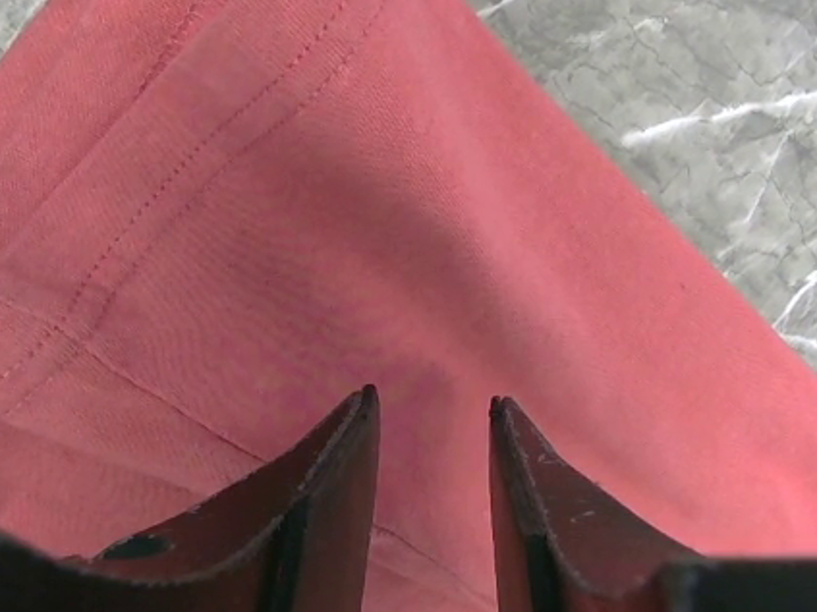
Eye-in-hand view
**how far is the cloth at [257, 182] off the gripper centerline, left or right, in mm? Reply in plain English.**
About 35 mm to the left, I think.

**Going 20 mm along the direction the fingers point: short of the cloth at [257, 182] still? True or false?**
true

